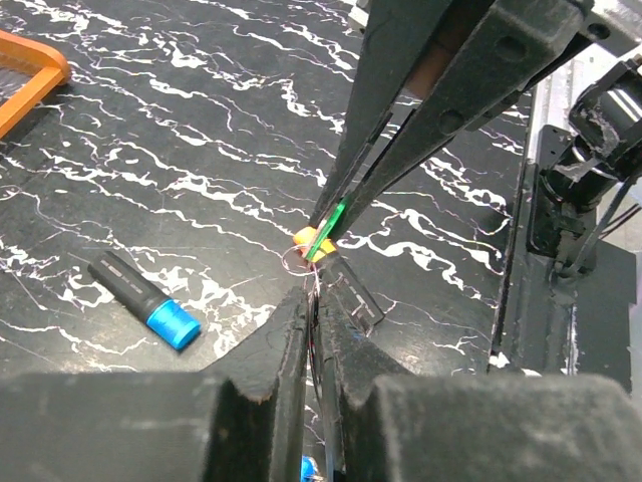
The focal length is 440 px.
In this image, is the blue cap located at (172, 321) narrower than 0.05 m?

Yes

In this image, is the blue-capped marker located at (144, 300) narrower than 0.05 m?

Yes

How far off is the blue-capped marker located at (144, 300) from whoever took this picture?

Around 33.6 cm

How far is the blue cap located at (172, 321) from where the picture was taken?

Around 33.0 cm

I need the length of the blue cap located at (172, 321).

Around 3.6 cm

